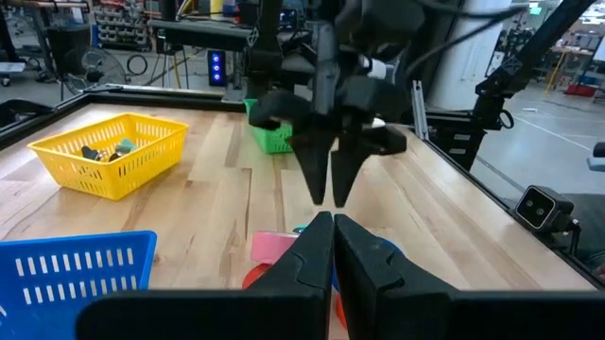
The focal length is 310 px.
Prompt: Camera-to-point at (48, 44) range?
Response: About 318.0 cm.

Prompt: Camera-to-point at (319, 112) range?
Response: About 30.3 cm.

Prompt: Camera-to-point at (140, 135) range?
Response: About 48.9 cm.

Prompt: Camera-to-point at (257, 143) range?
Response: About 57.9 cm.

